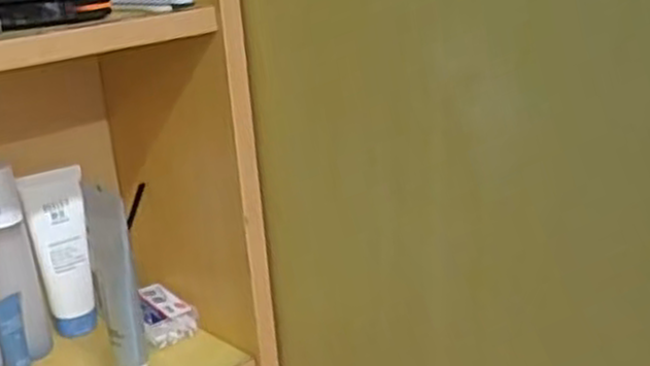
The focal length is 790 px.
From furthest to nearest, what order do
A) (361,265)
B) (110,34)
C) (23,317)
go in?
(23,317), (361,265), (110,34)

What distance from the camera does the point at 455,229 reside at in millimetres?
523

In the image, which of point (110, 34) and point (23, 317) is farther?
point (23, 317)

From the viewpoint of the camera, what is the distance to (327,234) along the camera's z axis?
0.61 meters

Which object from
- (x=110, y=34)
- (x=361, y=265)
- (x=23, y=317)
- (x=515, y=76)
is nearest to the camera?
(x=515, y=76)

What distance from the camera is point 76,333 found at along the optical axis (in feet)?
2.47

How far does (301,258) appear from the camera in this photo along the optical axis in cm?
64.6

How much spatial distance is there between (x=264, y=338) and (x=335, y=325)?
0.08 metres

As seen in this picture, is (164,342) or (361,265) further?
(164,342)

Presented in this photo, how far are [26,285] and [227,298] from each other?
178 mm

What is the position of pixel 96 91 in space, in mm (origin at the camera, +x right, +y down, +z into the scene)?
(-222, -89, 769)

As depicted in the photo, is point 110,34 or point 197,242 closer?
point 110,34

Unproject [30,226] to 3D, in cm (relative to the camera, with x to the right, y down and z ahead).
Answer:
(-26.4, 3.9, 70.8)

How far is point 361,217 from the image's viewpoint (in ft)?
1.90

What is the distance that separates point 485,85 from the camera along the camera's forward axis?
0.48 m

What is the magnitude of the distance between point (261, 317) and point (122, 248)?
0.14 meters

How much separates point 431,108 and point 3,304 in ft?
1.31

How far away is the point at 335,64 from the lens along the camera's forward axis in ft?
1.82

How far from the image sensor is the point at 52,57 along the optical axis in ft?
1.68

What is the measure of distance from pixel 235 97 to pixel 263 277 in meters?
0.16

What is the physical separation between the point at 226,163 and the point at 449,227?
208mm

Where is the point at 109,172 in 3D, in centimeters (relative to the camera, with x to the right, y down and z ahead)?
(-21.4, -1.0, 78.5)

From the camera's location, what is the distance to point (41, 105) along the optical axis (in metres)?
0.74
